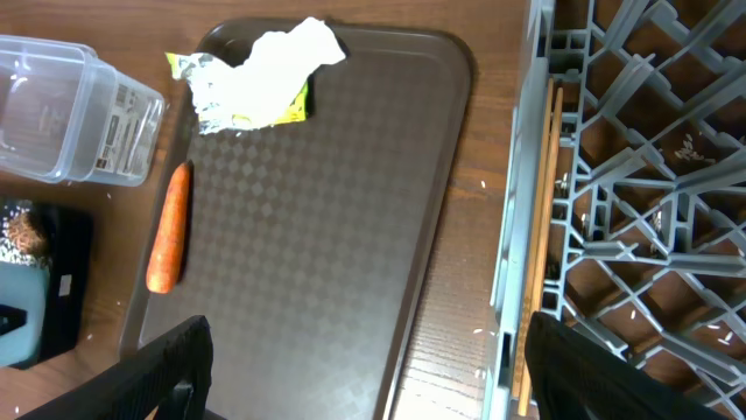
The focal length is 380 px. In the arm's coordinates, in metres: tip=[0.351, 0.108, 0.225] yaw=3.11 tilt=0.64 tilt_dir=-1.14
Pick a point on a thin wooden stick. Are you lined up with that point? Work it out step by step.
Thin wooden stick: at (557, 128)
Spot straight below the gripper: (458, 288)
Error right in the picture ≈ 0.078 m
Error up in the picture ≈ 0.121 m
Picture right, in the arm's axes = (cos(yaw), sin(yaw)) = (cos(3.11), sin(3.11)) = (-1.000, 0.032)
Picture up, in the arm's axes = (-sin(yaw), cos(yaw)) = (-0.032, -1.000)
Move = error right × picture right + error up × picture up = 0.078 × (-1.000, 0.032) + 0.121 × (-0.032, -1.000) = (-0.082, -0.119) m
Goal = tip + move = (0.351, 0.108) + (-0.082, -0.119) = (0.269, -0.011) m
Distance to move = √((-0.082)² + (-0.119)²) = 0.145 m
Lined up (within 0.02 m)? 0.145 ≥ 0.02, so no
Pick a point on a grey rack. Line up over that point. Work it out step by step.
Grey rack: at (557, 57)
Spot straight below the gripper: (458, 288)
Error right in the picture ≈ 0.083 m
Error up in the picture ≈ 0.181 m
Picture right, in the arm's axes = (cos(yaw), sin(yaw)) = (cos(3.11), sin(3.11)) = (-1.000, 0.032)
Picture up, in the arm's axes = (-sin(yaw), cos(yaw)) = (-0.032, -1.000)
Move = error right × picture right + error up × picture up = 0.083 × (-1.000, 0.032) + 0.181 × (-0.032, -1.000) = (-0.089, -0.178) m
Goal = tip + move = (0.351, 0.108) + (-0.089, -0.178) = (0.262, -0.070) m
Distance to move = √((-0.089)² + (-0.178)²) = 0.199 m
Lined up before moving (within 0.02 m)? 0.199 ≥ 0.02, so no
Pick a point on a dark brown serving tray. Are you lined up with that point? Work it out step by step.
Dark brown serving tray: at (317, 196)
Spot straight below the gripper: (458, 288)
Error right in the picture ≈ -0.130 m
Error up in the picture ≈ 0.082 m
Picture right, in the arm's axes = (cos(yaw), sin(yaw)) = (cos(3.11), sin(3.11)) = (-1.000, 0.032)
Picture up, in the arm's axes = (-sin(yaw), cos(yaw)) = (-0.032, -1.000)
Move = error right × picture right + error up × picture up = -0.130 × (-1.000, 0.032) + 0.082 × (-0.032, -1.000) = (0.127, -0.086) m
Goal = tip + move = (0.351, 0.108) + (0.127, -0.086) = (0.478, 0.022) m
Distance to move = √(0.127² + (-0.086)²) = 0.153 m
Lined up (within 0.02 m)? 0.153 ≥ 0.02, so no
